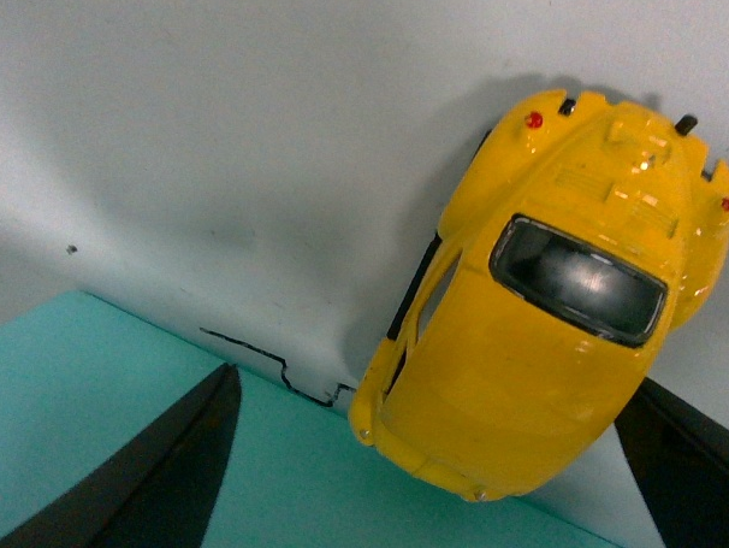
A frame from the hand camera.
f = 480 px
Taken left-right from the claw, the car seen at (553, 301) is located 1.9 centimeters to the right.
